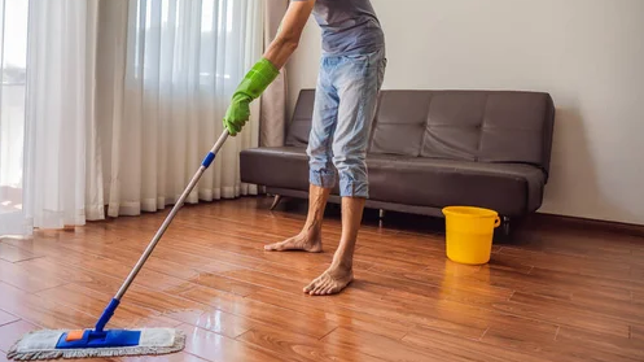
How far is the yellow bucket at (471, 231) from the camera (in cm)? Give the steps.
Edge pixels: (471, 206), (471, 264)
Physical span ≈ 23.1 cm
Span in pixels = 264 - 206 = 58 px
Focal length ≈ 500 px
Distance from the camera = focal length · physical span / span in pixels = 500 · 23.1 / 58 = 199.1 cm
